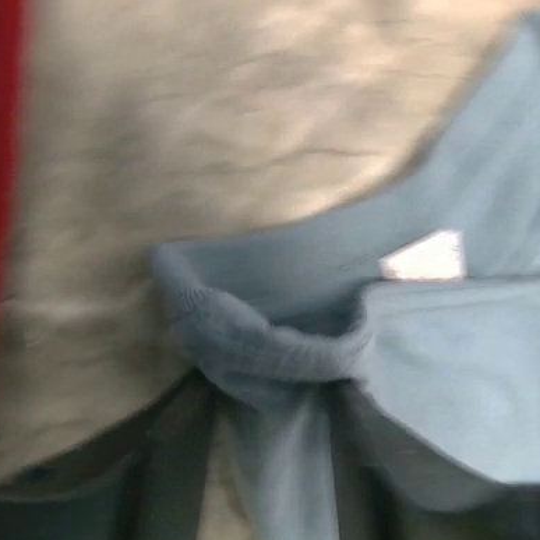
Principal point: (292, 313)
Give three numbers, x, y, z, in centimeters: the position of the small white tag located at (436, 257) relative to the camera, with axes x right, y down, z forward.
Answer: (4.6, -1.8, 17.4)
